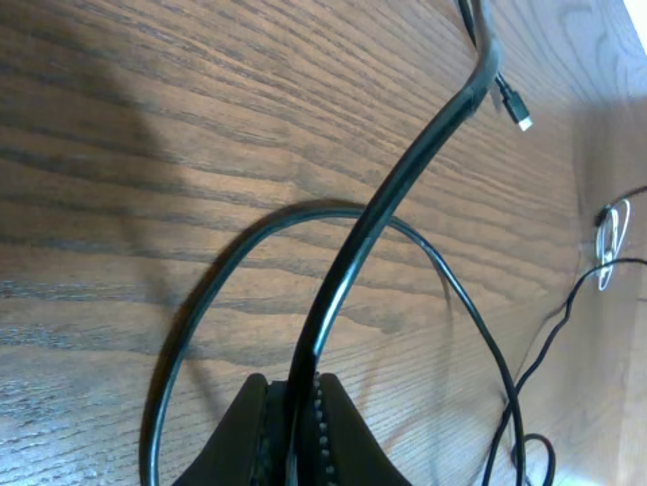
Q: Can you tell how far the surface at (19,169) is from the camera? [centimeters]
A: 9.8 centimeters
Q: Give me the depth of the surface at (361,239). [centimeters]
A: 9.5 centimeters
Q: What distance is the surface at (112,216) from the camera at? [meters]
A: 0.116 meters
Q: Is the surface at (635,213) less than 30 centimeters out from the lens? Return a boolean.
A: False
